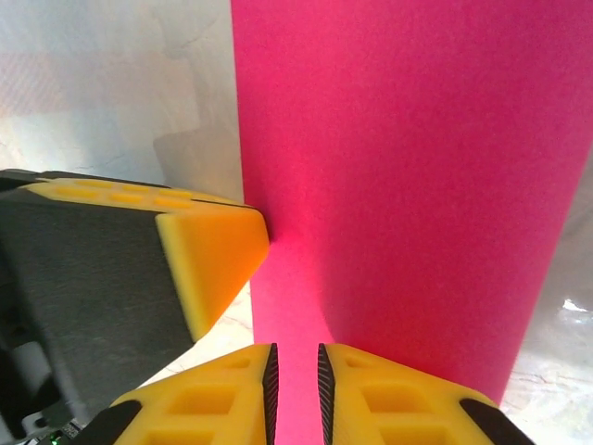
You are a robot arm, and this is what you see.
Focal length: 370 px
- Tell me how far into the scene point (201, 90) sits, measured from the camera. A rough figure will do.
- 11 cm
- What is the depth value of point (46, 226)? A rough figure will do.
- 8 cm
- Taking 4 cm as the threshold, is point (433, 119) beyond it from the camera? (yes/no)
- yes
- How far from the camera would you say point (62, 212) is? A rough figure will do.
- 8 cm
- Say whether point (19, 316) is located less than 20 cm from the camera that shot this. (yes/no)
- yes
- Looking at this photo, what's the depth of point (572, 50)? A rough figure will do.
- 7 cm
